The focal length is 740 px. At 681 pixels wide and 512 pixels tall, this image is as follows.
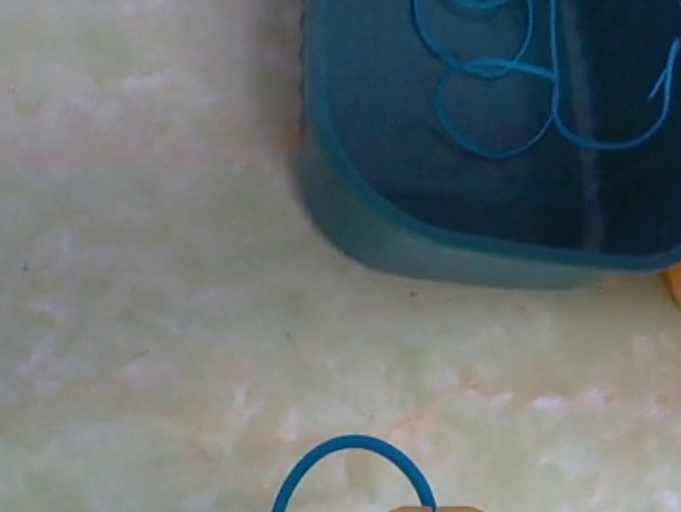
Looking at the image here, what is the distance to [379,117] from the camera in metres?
0.311

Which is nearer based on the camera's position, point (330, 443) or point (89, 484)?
point (89, 484)

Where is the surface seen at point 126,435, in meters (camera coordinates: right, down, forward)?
(-0.068, 0.058, 0.246)

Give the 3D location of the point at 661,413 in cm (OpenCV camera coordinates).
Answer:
(13.9, 6.8, 30.6)

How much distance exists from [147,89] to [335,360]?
12.4 centimetres

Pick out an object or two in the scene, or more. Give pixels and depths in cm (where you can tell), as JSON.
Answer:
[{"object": "loose blue cable", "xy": [350, 445]}, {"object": "tabletop", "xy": [49, 290], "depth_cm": 25.5}, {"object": "deep teal rectangular tray", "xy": [444, 238], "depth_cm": 22.8}]

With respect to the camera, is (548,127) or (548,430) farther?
(548,127)

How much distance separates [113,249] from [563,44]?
0.232 m

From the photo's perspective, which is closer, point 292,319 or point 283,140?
point 292,319

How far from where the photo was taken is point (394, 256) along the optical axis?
0.257m

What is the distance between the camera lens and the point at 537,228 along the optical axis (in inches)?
12.42

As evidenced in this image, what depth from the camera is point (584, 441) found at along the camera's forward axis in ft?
0.956

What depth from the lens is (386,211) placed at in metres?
0.225

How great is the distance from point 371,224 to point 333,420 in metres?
0.076

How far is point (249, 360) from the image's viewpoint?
0.265 m

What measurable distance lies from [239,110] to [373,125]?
0.054 m

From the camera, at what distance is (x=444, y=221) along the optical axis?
30.3 centimetres

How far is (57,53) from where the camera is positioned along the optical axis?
0.933 feet
